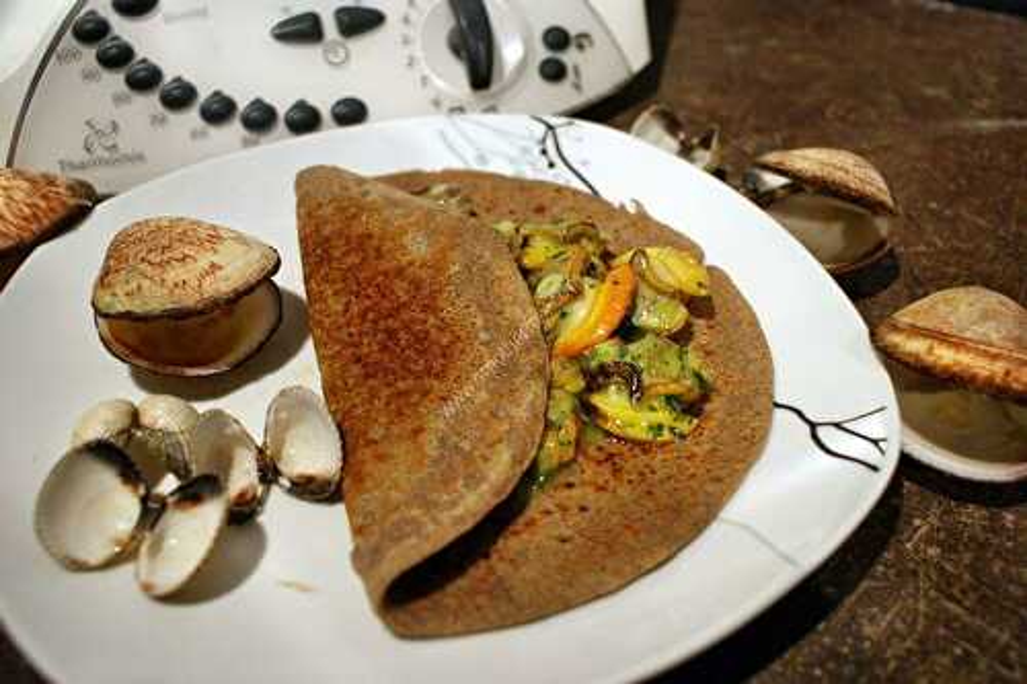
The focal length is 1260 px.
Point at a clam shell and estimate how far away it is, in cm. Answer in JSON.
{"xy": [208, 325], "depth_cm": 41.1}
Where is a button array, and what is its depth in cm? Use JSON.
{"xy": [216, 99], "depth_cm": 48.1}
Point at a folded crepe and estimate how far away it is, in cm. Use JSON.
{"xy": [582, 496], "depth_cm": 38.4}
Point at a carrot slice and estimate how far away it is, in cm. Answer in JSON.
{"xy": [600, 313], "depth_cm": 40.9}
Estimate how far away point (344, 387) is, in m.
0.398
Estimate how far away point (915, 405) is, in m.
0.411
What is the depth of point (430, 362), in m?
0.399
